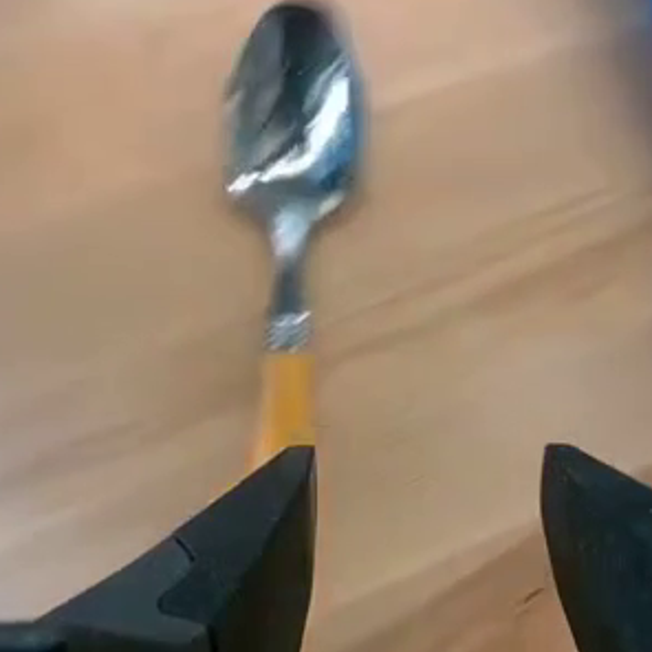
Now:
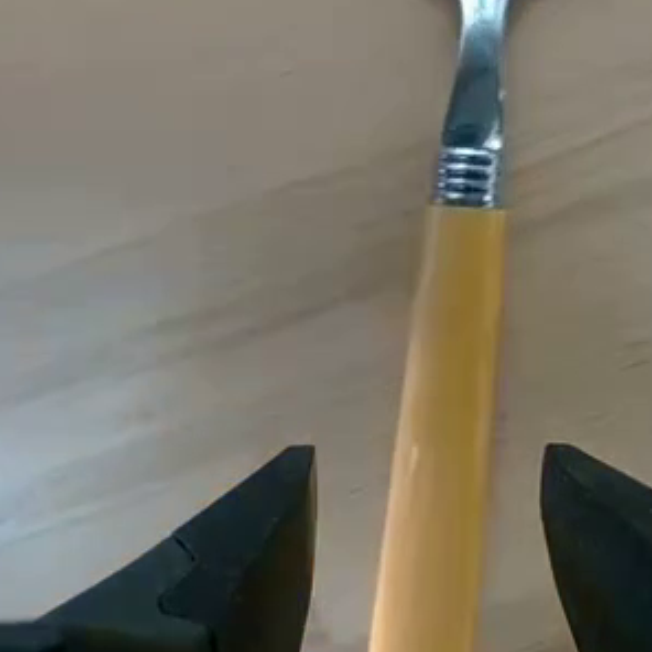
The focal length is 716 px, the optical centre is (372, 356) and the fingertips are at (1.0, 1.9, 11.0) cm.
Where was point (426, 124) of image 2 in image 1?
[251, 308]
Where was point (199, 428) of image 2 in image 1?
[102, 511]
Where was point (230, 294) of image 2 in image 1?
[126, 416]
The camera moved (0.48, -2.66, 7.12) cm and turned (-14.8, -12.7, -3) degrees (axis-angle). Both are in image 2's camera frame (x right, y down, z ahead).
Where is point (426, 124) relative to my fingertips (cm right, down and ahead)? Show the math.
In image 1: (251, 308)
Lens distortion: small, but the point shifts too little to triangulate reliably
Depth ≈ 12.3 cm
Right of the camera = (x − centre x) × depth ÷ focal length = (426 − 372) × 12.3 ÷ 716 = 0.9 cm
Down from the camera = (y − centre y) × depth ÷ focal length = (124 − 356) × 12.3 ÷ 716 = -4.0 cm
From the fingertips = (right, down, depth) − fingertips = (0.9, -4.0, 12.3) − (1.0, 1.9, 11.0) = (-0.1, -5.9, 1.3) cm
Between the fingers? no
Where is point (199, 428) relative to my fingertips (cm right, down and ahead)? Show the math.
In image 1: (102, 511)
Lens distortion: small
Without the rotation = (102, 511) rotated by (14.8, 12.7, 3) degrees = (273, 311)
Shift in y = 311 − 428 = -117 px
Pixels from centre = 311 − 356 = -45 px
Depth = (focal length × move down − pixels from centre × move ahead) ÷ shift = (716 × (-2.66) − (-45) × 7.12) ÷ (-117) = (-1904.56 − (-320.4)) ÷ (-117) = -1584.16 ÷ (-117) = 13.5 cm
Right of the camera = (x − centre x) × depth ÷ focal length = (199 − 372) × 13.5 ÷ 716 = -3.3 cm
Down from the camera = (y − centre y) × depth ÷ focal length = (428 − 356) × 13.5 ÷ 716 = 1.4 cm
From the fingertips = (right, down, depth) − fingertips = (-3.3, 1.4, 13.5) − (1.0, 1.9, 11.0) = (-4.3, -0.5, 2.5) cm
Between the fingers? no
